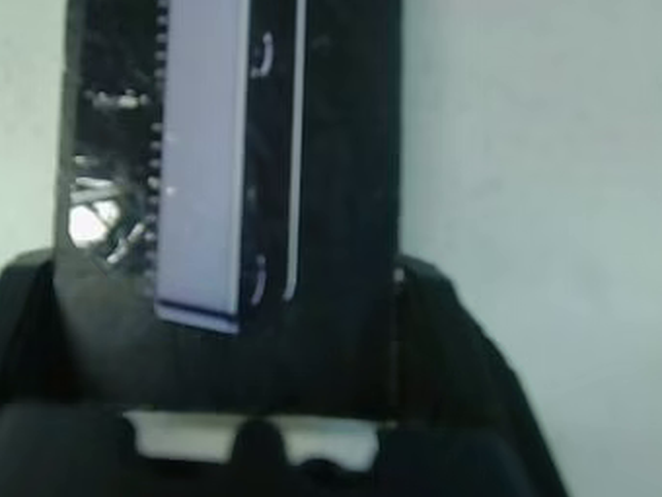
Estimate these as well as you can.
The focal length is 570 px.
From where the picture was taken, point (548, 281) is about 14.0 cm away.
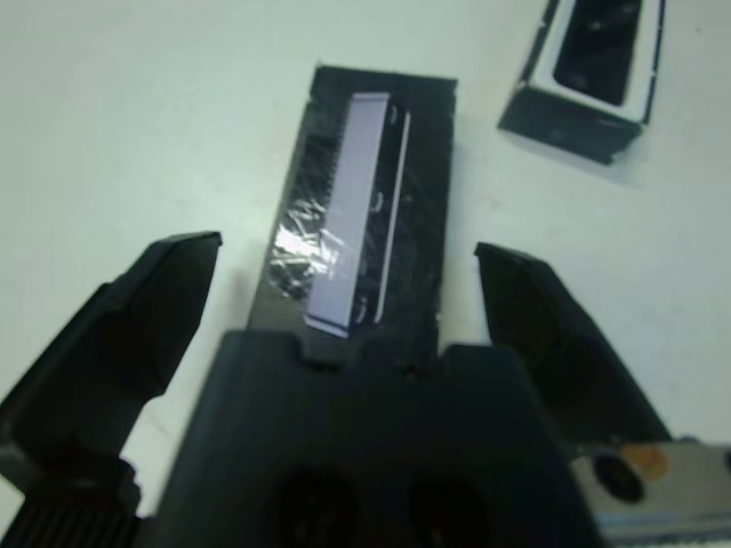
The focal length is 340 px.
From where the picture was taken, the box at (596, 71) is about 14.0 cm away.
